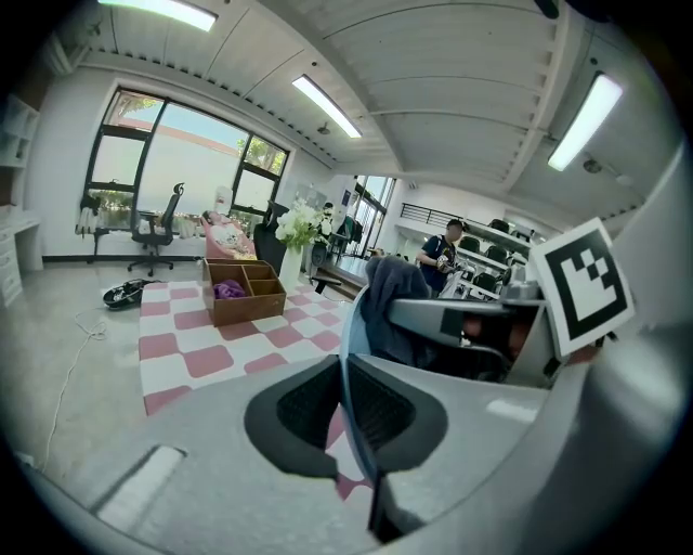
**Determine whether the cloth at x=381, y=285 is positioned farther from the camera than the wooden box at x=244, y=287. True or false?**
false

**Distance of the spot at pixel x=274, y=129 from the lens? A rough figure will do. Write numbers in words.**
two hundred thirty-five centimetres

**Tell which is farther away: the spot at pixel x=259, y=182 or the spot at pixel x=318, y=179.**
the spot at pixel x=318, y=179

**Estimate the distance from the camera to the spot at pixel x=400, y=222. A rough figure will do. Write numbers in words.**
five hundred twenty-one centimetres

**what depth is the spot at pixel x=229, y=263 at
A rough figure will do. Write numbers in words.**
forty-two centimetres

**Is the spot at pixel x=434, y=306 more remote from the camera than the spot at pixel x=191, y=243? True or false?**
false

